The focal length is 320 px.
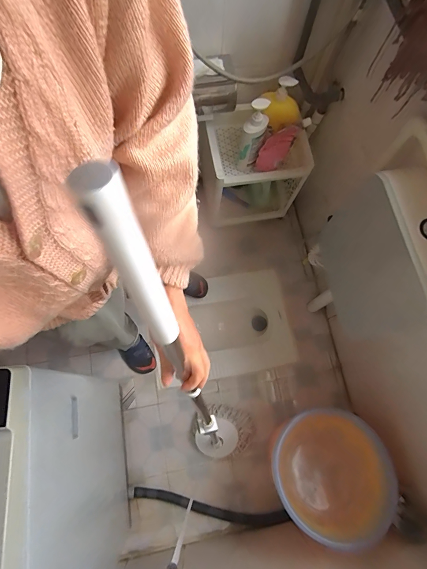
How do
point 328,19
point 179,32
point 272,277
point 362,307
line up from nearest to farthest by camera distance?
point 179,32 → point 328,19 → point 362,307 → point 272,277

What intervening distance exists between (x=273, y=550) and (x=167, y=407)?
60.3cm

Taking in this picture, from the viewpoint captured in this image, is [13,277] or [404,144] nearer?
[13,277]

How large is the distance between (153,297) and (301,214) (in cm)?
137.9

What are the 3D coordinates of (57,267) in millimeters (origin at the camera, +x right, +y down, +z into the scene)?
(-167, -19, 347)

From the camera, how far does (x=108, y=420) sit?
1249mm

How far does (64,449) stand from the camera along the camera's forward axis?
113.3 centimetres

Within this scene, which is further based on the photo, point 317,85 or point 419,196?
point 317,85

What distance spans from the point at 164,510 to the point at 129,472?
20.5 cm

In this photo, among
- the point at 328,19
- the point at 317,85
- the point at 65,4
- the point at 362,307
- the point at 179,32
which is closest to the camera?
the point at 65,4

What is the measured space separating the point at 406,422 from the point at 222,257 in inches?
37.43

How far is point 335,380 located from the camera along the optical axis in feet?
4.49

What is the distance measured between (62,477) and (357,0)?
5.224 feet

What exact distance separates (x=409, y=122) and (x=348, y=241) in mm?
612

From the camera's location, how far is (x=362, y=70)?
90.3cm

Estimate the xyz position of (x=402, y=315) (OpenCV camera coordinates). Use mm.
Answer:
(731, 121, 1258)

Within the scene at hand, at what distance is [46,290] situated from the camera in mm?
366

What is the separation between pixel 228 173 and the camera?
1.22 metres

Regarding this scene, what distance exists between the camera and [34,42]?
20.3 centimetres

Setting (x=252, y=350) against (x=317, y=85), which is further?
(x=252, y=350)

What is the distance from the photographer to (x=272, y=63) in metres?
0.99

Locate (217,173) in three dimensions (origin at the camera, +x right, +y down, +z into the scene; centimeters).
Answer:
(1.5, -39.6, 115.2)

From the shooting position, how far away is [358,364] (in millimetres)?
1349
